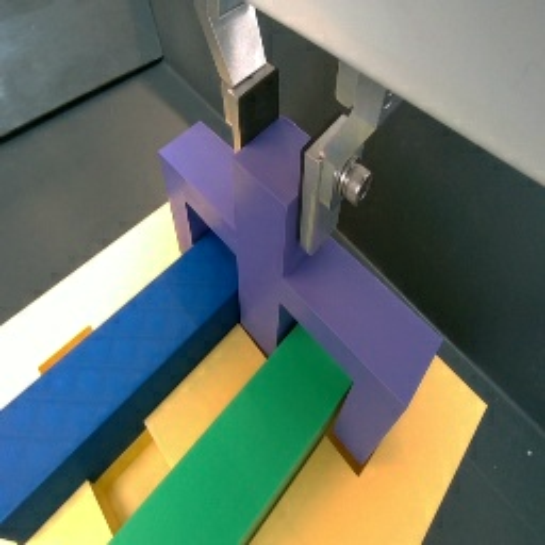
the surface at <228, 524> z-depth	5.5 inches
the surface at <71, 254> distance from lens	11.7 inches
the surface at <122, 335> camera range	6.9 inches
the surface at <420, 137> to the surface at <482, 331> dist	4.8 inches
